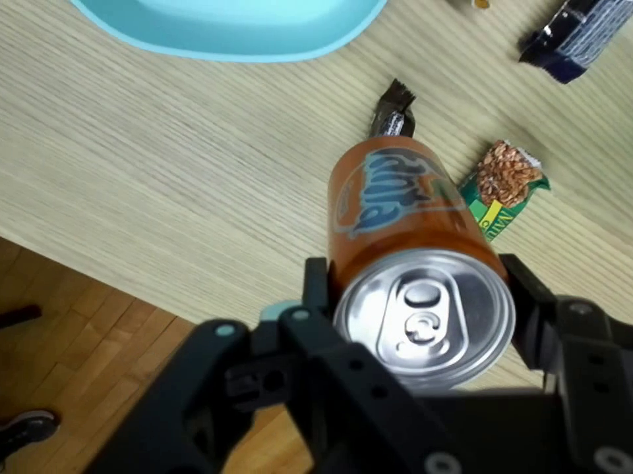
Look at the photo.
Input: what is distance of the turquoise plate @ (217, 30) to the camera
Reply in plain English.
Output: 277 mm or so.
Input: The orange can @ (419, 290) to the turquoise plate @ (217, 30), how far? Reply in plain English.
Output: 209 mm
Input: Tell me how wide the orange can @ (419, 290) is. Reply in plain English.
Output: About 52 mm, judging by the image.
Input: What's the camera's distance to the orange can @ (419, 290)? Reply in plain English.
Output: About 144 mm from the camera.
